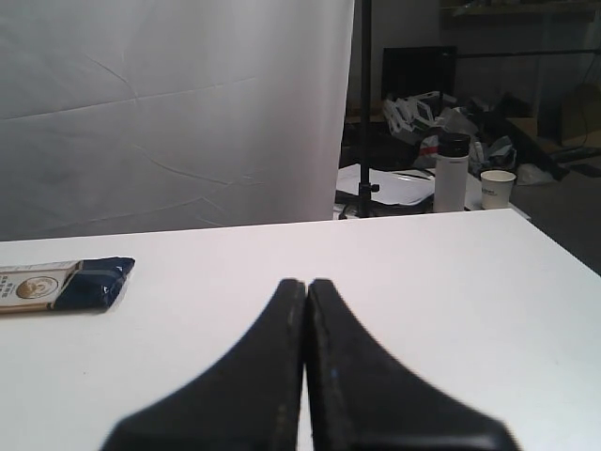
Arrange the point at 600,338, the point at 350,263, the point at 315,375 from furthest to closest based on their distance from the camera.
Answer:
1. the point at 350,263
2. the point at 600,338
3. the point at 315,375

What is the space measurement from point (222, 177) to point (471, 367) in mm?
724

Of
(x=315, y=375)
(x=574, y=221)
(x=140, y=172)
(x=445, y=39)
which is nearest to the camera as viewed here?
(x=315, y=375)

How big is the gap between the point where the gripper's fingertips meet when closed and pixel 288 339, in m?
0.036

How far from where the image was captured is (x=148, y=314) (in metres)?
0.499

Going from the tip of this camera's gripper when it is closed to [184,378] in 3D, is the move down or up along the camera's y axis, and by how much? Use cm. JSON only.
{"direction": "down", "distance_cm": 11.8}

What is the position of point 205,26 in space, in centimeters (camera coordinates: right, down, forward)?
(-18.4, -34.9, 90.7)

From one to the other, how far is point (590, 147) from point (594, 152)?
8.9cm

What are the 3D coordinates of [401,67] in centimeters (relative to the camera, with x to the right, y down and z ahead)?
(83.1, -113.4, 379.6)

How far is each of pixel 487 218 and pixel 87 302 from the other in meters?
0.548

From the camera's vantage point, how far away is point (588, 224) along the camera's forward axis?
2.434 meters

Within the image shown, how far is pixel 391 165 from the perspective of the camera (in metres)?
3.305

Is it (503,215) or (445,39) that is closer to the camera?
(503,215)

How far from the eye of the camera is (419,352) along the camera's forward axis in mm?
430

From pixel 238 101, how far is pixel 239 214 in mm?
257

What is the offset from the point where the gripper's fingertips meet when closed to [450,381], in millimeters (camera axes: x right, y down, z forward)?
(126, 116, 276)

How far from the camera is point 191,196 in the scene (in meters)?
1.033

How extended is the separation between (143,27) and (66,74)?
6.98 inches

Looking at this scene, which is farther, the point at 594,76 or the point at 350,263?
the point at 594,76

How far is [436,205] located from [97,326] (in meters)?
0.862

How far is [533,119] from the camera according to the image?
3.792 meters

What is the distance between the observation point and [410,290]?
52.2 cm

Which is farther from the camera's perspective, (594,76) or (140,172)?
(594,76)

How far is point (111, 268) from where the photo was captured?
550mm

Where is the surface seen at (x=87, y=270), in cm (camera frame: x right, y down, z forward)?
(-24.5, 7.4, 54.0)

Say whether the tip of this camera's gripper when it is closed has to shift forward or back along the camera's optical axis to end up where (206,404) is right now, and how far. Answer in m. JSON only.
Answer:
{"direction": "back", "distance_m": 0.059}

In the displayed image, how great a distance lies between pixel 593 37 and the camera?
3.687 metres
